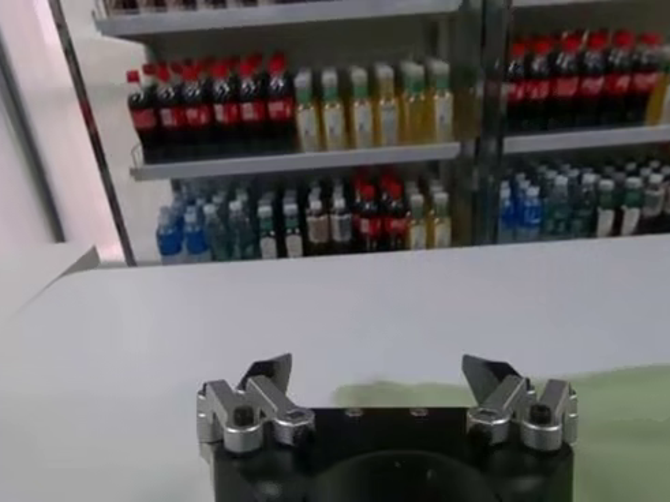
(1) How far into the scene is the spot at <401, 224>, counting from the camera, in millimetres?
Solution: 1298
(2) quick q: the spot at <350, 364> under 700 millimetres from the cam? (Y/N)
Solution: Y
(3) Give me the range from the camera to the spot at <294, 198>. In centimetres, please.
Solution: 137.4
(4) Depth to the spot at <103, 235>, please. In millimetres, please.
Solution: 2106
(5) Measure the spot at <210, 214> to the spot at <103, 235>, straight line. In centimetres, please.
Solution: 109.6
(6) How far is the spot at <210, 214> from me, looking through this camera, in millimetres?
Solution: 1281
